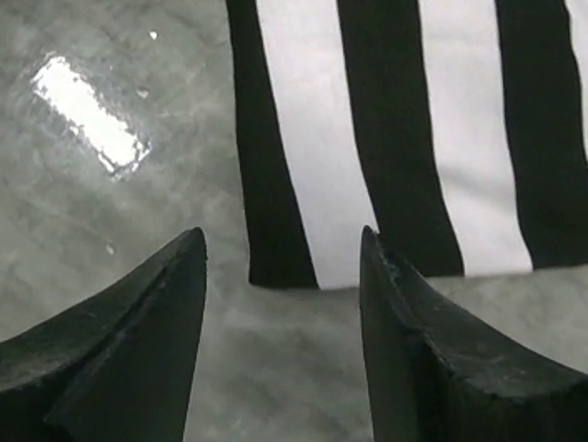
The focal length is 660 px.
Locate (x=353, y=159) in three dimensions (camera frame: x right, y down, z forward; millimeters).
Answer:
(16, -17, 179)

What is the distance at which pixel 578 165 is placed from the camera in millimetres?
175

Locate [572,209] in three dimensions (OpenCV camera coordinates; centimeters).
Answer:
(7.6, -0.3, 17.8)

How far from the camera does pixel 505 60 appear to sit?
0.170 metres

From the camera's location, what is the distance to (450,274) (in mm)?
188

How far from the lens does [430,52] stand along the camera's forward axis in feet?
0.558

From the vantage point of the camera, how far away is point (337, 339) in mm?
195

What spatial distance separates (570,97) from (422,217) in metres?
0.051

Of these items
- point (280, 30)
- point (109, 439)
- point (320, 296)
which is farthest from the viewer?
point (320, 296)

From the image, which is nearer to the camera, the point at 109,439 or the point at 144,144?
the point at 109,439

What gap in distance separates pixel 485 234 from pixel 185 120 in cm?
9.0

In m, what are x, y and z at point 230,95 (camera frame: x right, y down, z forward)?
(-0.017, -0.034, 0.178)

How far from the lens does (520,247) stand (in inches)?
7.39

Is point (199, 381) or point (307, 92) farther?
point (199, 381)

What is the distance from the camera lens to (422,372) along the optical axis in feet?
0.246

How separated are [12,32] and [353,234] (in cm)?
10.7

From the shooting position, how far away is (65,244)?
18.5 cm

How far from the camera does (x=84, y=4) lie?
17.1cm

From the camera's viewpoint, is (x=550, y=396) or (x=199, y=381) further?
(x=199, y=381)

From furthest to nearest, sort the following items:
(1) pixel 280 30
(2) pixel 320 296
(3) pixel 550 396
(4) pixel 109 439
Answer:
(2) pixel 320 296 → (1) pixel 280 30 → (4) pixel 109 439 → (3) pixel 550 396

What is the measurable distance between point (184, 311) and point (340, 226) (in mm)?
67

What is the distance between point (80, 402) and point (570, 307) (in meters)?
0.162
